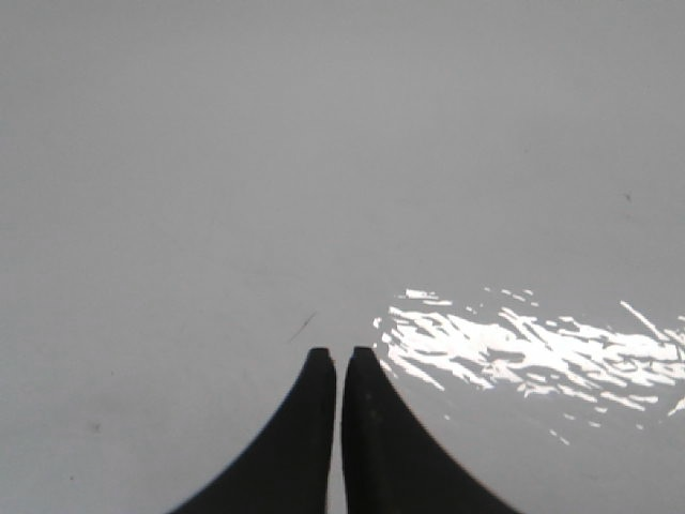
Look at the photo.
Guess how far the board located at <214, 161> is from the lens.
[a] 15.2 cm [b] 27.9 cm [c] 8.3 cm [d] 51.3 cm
b
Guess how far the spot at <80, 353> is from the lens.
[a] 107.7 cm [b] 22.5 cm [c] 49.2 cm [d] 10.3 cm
b
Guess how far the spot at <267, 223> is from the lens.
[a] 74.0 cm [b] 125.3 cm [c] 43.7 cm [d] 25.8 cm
d
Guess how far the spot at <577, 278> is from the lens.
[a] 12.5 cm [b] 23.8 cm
b
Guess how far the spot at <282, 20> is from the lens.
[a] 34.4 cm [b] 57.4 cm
a
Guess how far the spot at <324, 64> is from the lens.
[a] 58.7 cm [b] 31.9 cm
b
